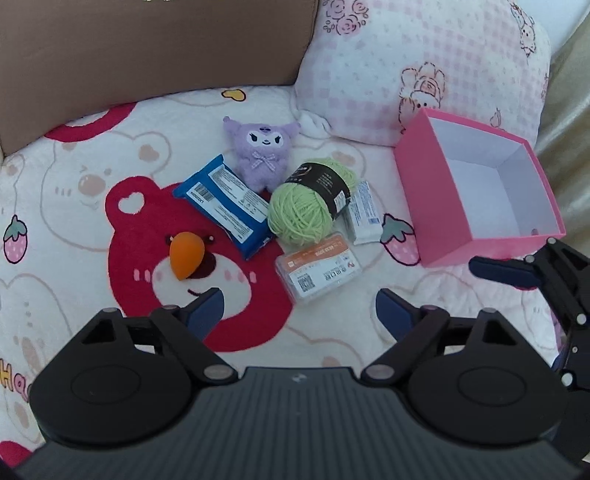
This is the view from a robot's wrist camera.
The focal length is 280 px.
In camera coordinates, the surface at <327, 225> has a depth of 29.9 centimeters.
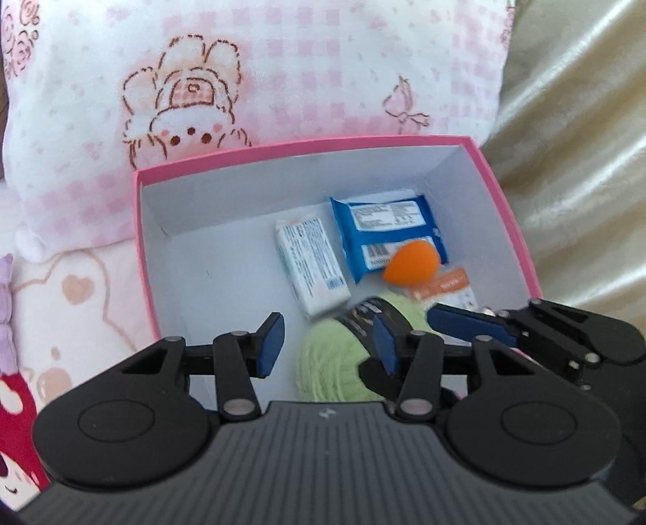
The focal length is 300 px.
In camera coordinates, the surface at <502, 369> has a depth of 7.5 centimeters.
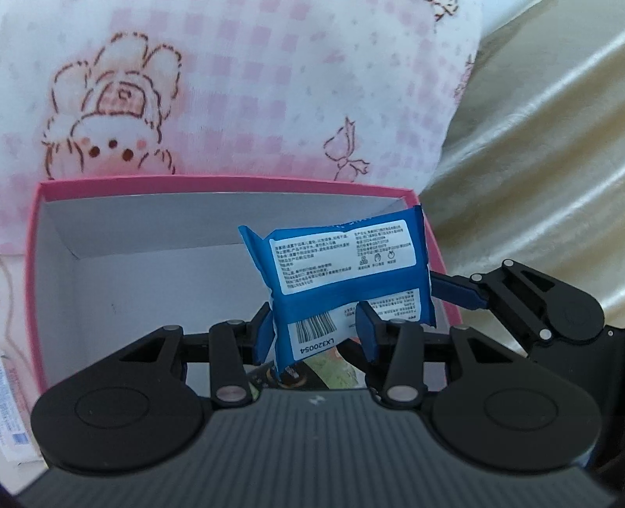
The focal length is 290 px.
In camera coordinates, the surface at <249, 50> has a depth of 17.8 centimeters.
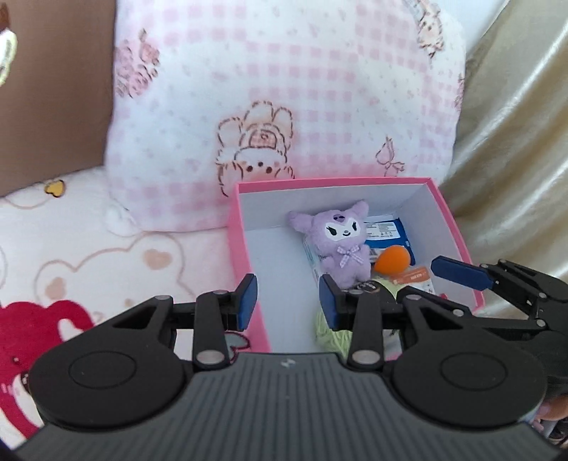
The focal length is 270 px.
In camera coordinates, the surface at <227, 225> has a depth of 33.9 centimeters.
